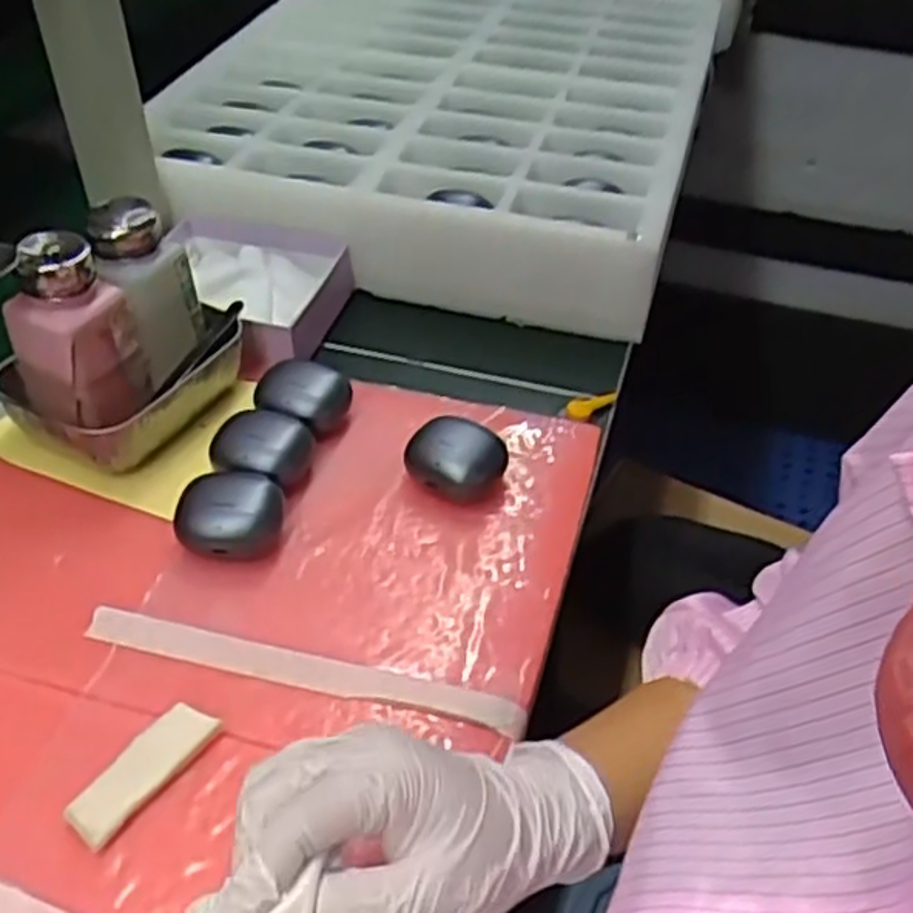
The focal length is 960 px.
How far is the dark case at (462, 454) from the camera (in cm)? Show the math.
Endpoints: (415, 431), (496, 485)
Actual span ≈ 5.7 cm
Span in the image = sqrt((496 - 415)^2 + (485 - 431)^2) = 97 px
Distance from the camera = focal length * actual span / span in the image = 960 * 5.7 / 97 = 56.4 cm
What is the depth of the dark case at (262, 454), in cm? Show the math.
Endpoints: (215, 434), (312, 463)
Actual span ≈ 6.0 cm
Span in the image = sqrt((312 - 215)^2 + (463 - 434)^2) = 101 px
Distance from the camera = focal length * actual span / span in the image = 960 * 6.0 / 101 = 57.0 cm
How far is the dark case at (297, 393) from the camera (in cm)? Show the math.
Endpoints: (264, 373), (347, 414)
Actual span ≈ 5.8 cm
Span in the image = sqrt((347 - 264)^2 + (414 - 373)^2) = 93 px
Distance from the camera = focal length * actual span / span in the image = 960 * 5.8 / 93 = 59.9 cm
